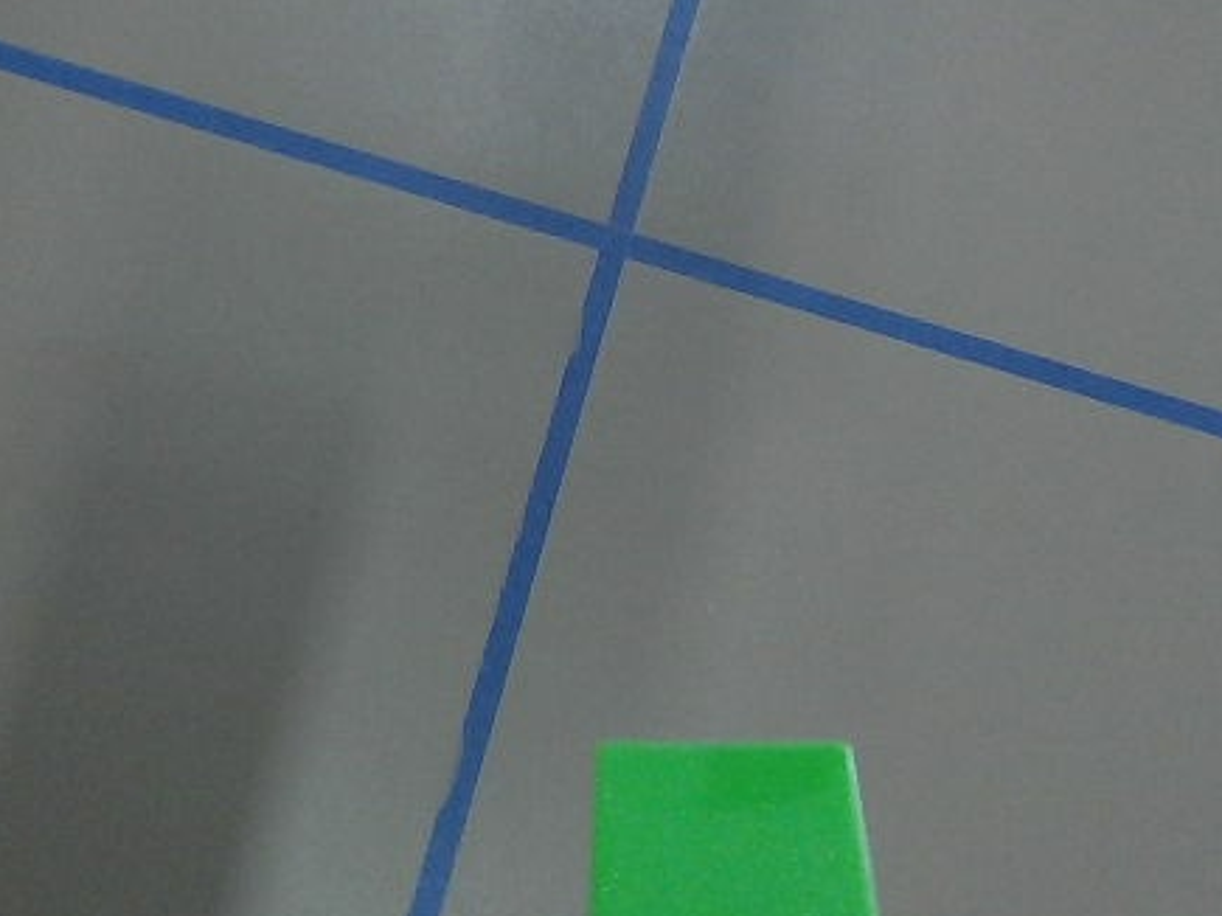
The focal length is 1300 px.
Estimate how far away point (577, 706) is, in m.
0.448
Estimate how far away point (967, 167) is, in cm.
51.0
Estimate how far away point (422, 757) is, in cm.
43.8
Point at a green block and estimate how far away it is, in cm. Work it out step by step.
Location: (734, 869)
Edges: (594, 861), (869, 861)
Size in pixels = 869 - 594 = 275 px
Physical size ≈ 3.2 cm
Distance = focal length × physical size / size in pixels = 1300 × 3.2 / 275 = 15.1 cm
